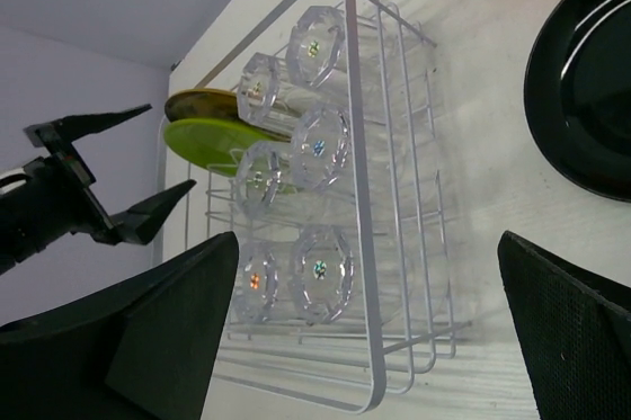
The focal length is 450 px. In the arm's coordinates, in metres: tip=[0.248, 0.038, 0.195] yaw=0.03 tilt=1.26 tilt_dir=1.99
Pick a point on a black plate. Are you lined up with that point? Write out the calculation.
Black plate: pixel (622, 92)
Spot straight below the gripper: (601, 236)
Offset right in the image ≈ 0.024 m
Offset up in the image ≈ 0.083 m
Image right, in the arm's axes = (cos(yaw), sin(yaw)) = (cos(0.03), sin(0.03)) = (1.000, 0.030)
Image up, in the arm's axes = (-sin(yaw), cos(yaw)) = (-0.030, 1.000)
Move = offset right × image right + offset up × image up = 0.024 × (1.000, 0.030) + 0.083 × (-0.030, 1.000) = (0.022, 0.084) m
New position = tip + move = (0.248, 0.038) + (0.022, 0.084) = (0.270, 0.122) m
Distance to move = √(0.022² + 0.084²) = 0.087 m
Lined up (within 0.02 m)? 0.087 ≥ 0.02, so no
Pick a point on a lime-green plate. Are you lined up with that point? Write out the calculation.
Lime-green plate: pixel (204, 141)
Spot straight below the gripper: (601, 236)
Offset right in the image ≈ -0.340 m
Offset up in the image ≈ 0.108 m
Image right, in the arm's axes = (cos(yaw), sin(yaw)) = (cos(0.03), sin(0.03)) = (1.000, 0.030)
Image up, in the arm's axes = (-sin(yaw), cos(yaw)) = (-0.030, 1.000)
Move = offset right × image right + offset up × image up = -0.340 × (1.000, 0.030) + 0.108 × (-0.030, 1.000) = (-0.343, 0.098) m
New position = tip + move = (0.248, 0.038) + (-0.343, 0.098) = (-0.095, 0.136) m
Distance to move = √((-0.343)² + 0.098²) = 0.357 m
Lined up (within 0.02 m)? 0.357 ≥ 0.02, so no
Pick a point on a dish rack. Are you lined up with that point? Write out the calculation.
Dish rack: pixel (341, 364)
Spot straight below the gripper: (601, 236)
Offset right in the image ≈ -0.245 m
Offset up in the image ≈ -0.112 m
Image right, in the arm's axes = (cos(yaw), sin(yaw)) = (cos(0.03), sin(0.03)) = (1.000, 0.030)
Image up, in the arm's axes = (-sin(yaw), cos(yaw)) = (-0.030, 1.000)
Move = offset right × image right + offset up × image up = -0.245 × (1.000, 0.030) + (-0.112) × (-0.030, 1.000) = (-0.242, -0.119) m
New position = tip + move = (0.248, 0.038) + (-0.242, -0.119) = (0.006, -0.081) m
Distance to move = √((-0.242)² + (-0.119)²) = 0.270 m
Lined up (within 0.02 m)? 0.270 ≥ 0.02, so no
